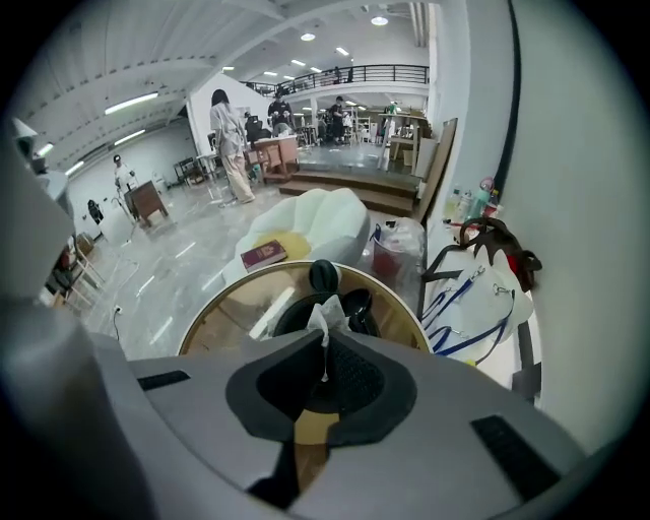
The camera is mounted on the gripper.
Is the point at <304, 238> further away from the camera than the point at <288, 265>? Reply YES or NO.
YES
Need depth of the point at <265, 165> from the camera. Use centimetres. Round it.
244
Checking: how far is the point at <322, 175> from my camera right now (centimetres)? Round it.
205
Which sits further from the lens, the point at <243, 225> or the point at <382, 295>?
point at <243, 225>
Say how far the point at <243, 225> is from the point at <359, 297>. Use centimetres. Round it.
172
What's the distance from my viewpoint to the point at <359, 297> (centimetres)? Round it.
16
